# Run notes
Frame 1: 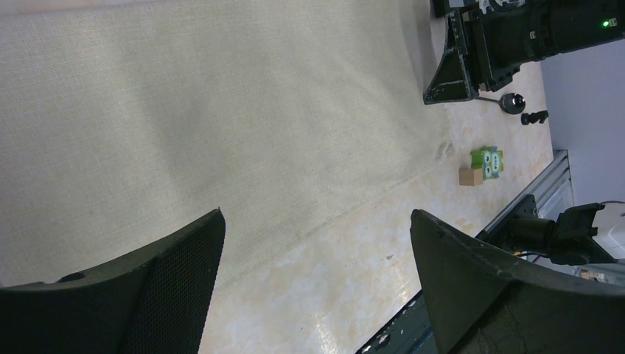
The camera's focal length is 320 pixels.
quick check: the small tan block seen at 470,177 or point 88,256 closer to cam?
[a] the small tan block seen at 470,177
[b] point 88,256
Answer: [b] point 88,256
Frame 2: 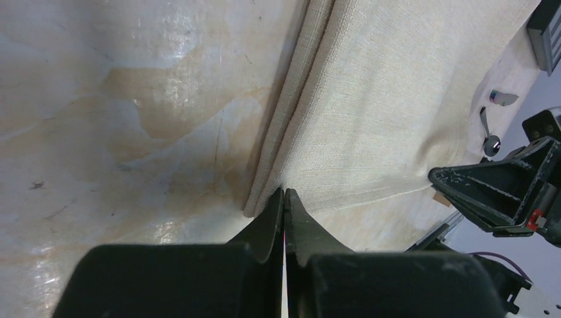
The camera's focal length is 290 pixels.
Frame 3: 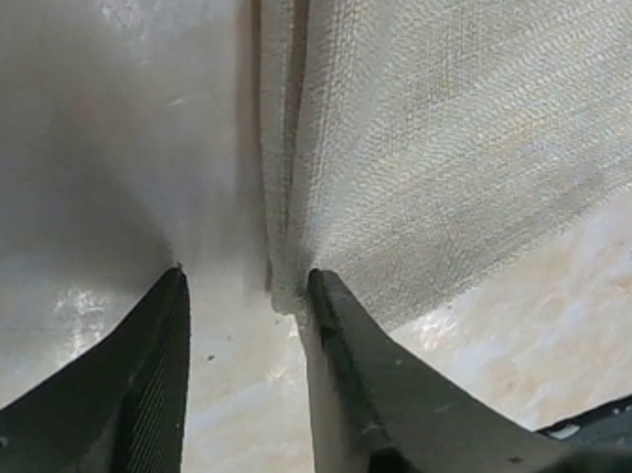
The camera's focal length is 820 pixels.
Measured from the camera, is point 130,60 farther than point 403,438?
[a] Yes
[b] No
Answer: [a] Yes
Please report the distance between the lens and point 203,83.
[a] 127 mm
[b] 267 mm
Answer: [a] 127 mm
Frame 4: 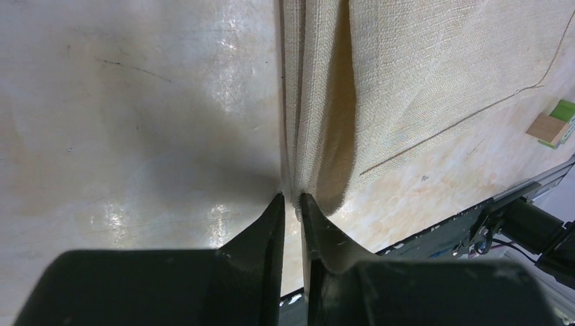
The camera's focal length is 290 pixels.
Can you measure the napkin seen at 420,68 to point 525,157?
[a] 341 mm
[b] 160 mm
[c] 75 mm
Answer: [a] 341 mm
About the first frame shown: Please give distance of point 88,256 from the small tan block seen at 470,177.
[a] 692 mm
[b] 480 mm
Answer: [b] 480 mm
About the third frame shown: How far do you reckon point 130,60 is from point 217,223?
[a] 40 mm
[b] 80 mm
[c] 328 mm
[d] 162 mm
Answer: [a] 40 mm
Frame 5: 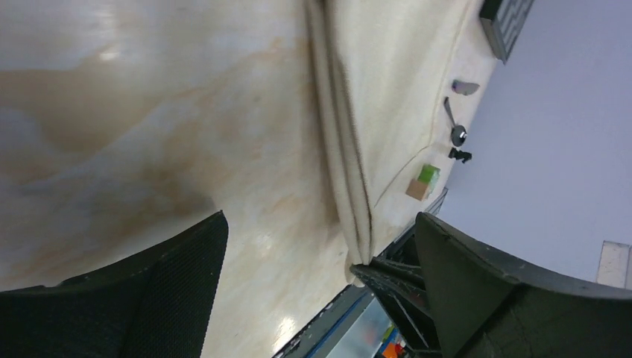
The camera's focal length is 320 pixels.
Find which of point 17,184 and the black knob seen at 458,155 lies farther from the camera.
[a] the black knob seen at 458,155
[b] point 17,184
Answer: [a] the black knob seen at 458,155
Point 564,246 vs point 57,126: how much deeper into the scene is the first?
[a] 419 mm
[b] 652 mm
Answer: [b] 652 mm
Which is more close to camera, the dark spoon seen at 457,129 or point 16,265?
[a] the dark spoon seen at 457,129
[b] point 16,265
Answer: [b] point 16,265
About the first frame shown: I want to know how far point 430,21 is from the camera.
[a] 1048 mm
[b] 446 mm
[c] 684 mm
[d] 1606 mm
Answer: [b] 446 mm
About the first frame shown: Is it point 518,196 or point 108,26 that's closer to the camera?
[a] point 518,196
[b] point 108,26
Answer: [b] point 108,26
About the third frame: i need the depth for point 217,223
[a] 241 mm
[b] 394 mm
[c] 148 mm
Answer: [c] 148 mm
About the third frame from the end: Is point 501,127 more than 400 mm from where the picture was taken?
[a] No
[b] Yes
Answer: [a] No
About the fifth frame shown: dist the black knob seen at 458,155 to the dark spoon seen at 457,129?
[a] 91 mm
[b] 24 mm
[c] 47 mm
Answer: [a] 91 mm
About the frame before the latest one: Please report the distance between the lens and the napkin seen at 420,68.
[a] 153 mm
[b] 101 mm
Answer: [a] 153 mm
